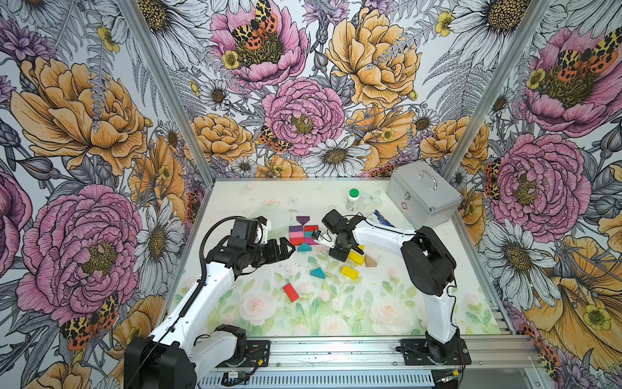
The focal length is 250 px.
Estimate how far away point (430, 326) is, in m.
0.652
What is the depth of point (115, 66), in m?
0.682
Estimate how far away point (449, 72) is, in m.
0.887
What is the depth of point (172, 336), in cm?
41.5
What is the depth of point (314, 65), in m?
0.869
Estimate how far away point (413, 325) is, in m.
0.814
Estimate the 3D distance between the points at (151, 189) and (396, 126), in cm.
96.6
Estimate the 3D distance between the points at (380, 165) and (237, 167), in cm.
71.0
